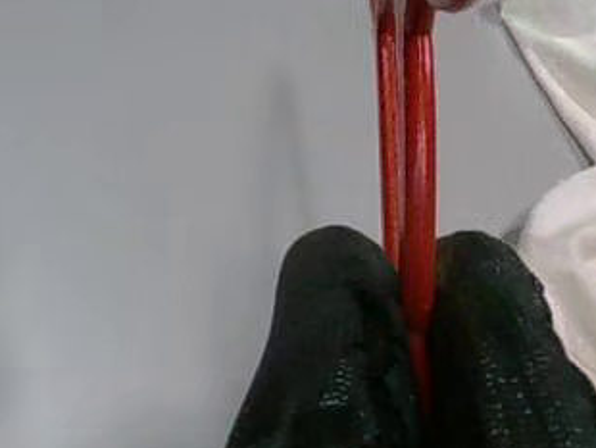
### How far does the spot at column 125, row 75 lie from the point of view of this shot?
Roughly 39.1 cm.

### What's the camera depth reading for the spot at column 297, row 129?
Roughly 37.9 cm.

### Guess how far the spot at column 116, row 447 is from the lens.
Roughly 24.0 cm.

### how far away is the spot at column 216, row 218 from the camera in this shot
Roughly 32.3 cm.

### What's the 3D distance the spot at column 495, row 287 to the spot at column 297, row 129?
Roughly 30.7 cm.

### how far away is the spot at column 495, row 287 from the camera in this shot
Roughly 7.7 cm.

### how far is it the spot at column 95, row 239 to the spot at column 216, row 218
Roughly 4.9 cm.

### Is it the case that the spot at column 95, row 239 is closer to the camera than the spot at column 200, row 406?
Nope.

